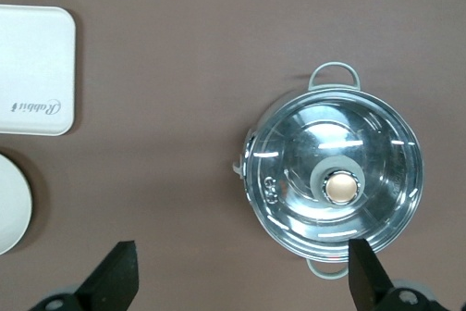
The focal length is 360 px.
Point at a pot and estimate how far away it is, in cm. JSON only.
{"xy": [333, 180], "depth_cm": 44.7}
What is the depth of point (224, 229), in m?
0.633
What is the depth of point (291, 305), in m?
0.640
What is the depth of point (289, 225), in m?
0.525
